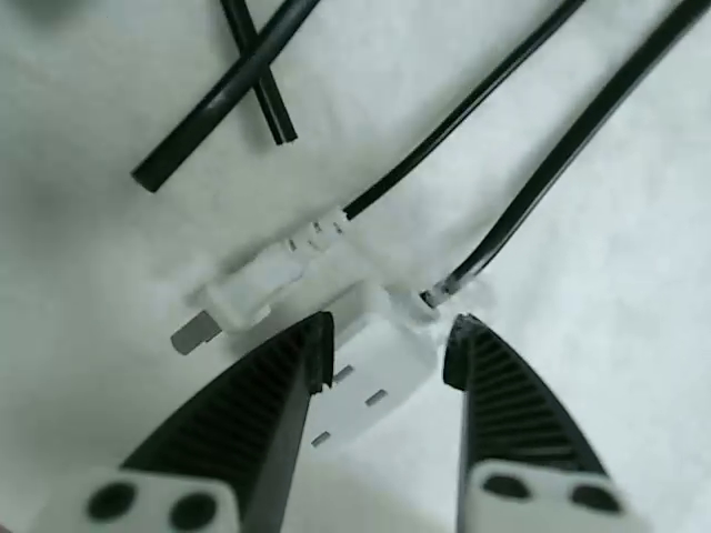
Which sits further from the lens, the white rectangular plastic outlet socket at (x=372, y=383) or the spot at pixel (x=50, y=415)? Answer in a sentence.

The spot at pixel (x=50, y=415), it's more distant.

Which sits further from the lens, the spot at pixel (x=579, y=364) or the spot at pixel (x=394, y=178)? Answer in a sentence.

The spot at pixel (x=579, y=364), it's more distant.

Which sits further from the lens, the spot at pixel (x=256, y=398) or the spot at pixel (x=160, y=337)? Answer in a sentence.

The spot at pixel (x=160, y=337), it's more distant.

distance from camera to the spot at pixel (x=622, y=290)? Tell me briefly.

Maybe 0.14 m.

